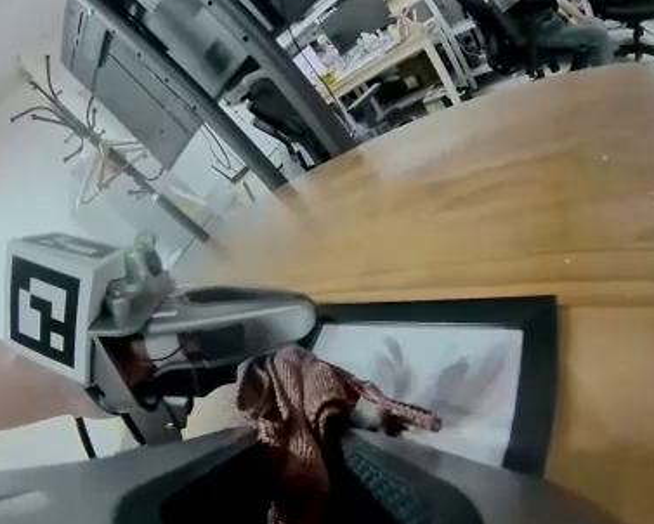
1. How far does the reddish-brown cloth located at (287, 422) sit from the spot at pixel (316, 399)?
1.4 cm
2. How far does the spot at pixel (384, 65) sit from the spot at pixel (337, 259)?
207.2 cm
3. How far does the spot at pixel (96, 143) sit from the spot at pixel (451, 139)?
120.4 cm
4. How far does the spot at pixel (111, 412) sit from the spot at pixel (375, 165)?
38.3 cm
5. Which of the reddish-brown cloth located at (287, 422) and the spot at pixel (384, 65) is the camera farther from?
the spot at pixel (384, 65)
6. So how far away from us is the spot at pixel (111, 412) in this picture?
10.6 cm
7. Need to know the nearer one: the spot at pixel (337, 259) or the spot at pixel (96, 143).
the spot at pixel (337, 259)
